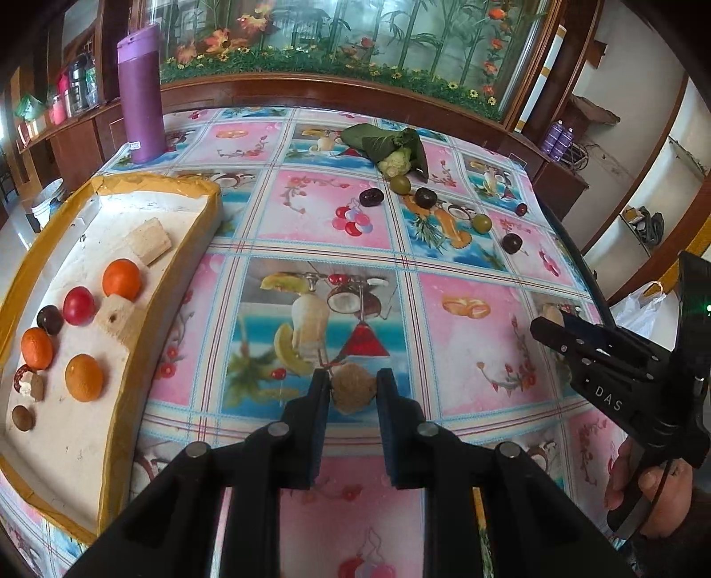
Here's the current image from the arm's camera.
Find the depth of point (351, 182).
Answer: 0.306m
how far away is point (491, 231) from the camera in this shot
Answer: 0.316m
How far into the scene is point (336, 202), counting from the camera?
Answer: 0.277m
how far away is point (169, 396) from the camera in this shot
Answer: 0.141m
What's the depth to point (386, 163)?
Answer: 0.316m
